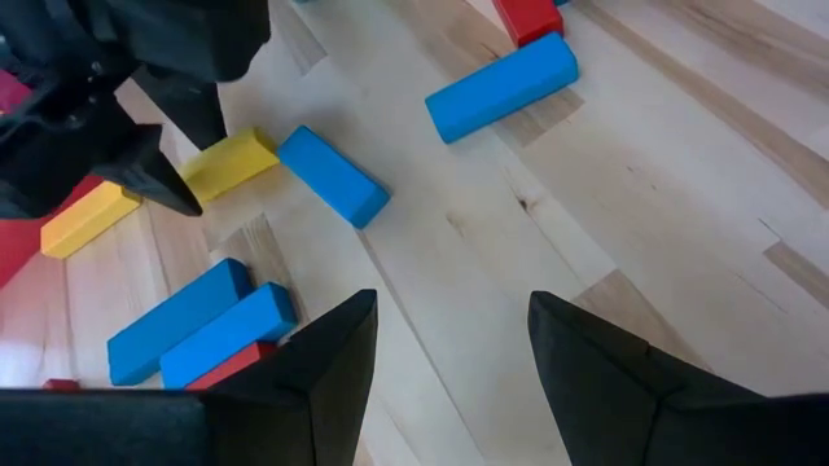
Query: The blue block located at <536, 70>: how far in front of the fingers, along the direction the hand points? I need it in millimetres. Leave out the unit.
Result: 124
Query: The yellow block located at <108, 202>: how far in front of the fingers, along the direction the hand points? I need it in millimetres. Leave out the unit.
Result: 181
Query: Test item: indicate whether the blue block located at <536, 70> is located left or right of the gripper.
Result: right
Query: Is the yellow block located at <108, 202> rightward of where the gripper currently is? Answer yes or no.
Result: no
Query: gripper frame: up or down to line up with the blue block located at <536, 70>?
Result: up
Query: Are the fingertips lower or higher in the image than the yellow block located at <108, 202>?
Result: lower
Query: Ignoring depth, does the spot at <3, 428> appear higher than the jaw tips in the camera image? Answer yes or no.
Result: no
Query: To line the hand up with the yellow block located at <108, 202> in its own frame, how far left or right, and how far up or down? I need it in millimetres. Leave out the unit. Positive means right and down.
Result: (-226, 20)
